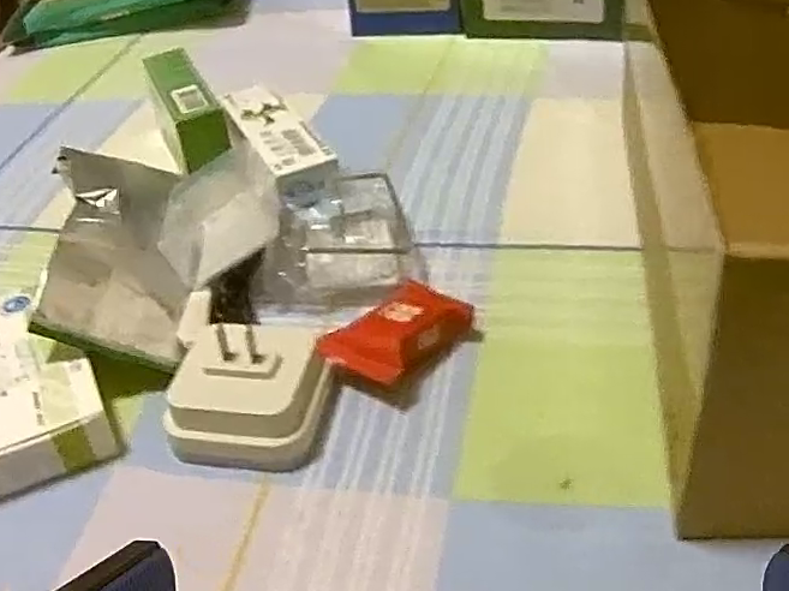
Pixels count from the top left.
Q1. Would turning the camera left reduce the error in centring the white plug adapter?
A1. Yes

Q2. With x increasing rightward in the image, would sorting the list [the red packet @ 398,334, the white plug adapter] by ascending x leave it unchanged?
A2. No

